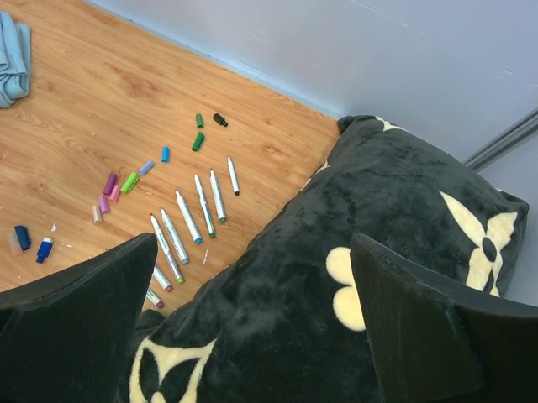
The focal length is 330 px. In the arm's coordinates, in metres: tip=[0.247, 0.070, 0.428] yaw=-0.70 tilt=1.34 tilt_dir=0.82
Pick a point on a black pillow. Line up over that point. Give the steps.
Black pillow: at (271, 332)
Where the gripper would land: (217, 315)
Error right in the picture: about 0.057 m
Error up in the picture: about -0.020 m
Picture right, in the arm's axes = (cos(yaw), sin(yaw)) = (cos(-0.70), sin(-0.70)) = (0.765, -0.644)
Picture up, in the arm's axes = (-sin(yaw), cos(yaw)) = (0.644, 0.765)
Move = error right * picture right + error up * picture up = 0.057 * (0.765, -0.644) + (-0.020) * (0.644, 0.765) = (0.031, -0.052) m
New position = tip + move = (0.247, 0.070) + (0.031, -0.052) = (0.278, 0.018) m
Length of the move = sqrt(0.031^2 + (-0.052)^2) = 0.061 m
Lined up already (within 0.02 m)? 0.061 >= 0.02, so no
